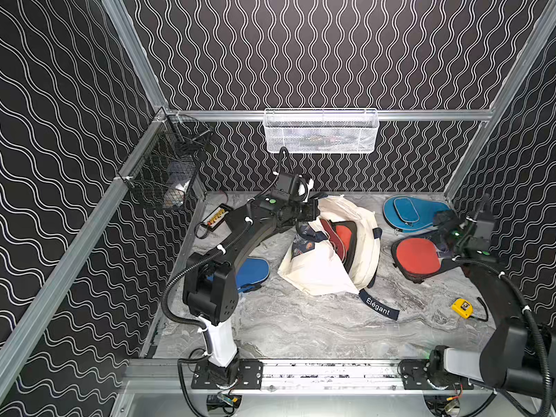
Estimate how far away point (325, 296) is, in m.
0.91
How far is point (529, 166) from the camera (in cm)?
79.4
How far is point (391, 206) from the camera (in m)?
1.14
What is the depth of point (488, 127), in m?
0.97
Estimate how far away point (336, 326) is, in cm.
85.1
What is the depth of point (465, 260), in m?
0.62
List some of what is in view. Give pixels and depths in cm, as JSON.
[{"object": "yellow tape measure", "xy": [463, 307], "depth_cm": 86.6}]
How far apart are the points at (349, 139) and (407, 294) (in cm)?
60.3
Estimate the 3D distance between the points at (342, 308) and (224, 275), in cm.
53.5
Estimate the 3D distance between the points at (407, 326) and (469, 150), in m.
0.75
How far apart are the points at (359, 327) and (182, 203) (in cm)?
68.1
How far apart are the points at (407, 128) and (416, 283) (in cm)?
59.4
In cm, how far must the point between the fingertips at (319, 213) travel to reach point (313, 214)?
11.2
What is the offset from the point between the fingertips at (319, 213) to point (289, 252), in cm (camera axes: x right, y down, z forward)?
-10.6, 14.2, 7.5
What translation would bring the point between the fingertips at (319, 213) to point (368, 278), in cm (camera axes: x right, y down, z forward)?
15.9, 21.2, -3.5
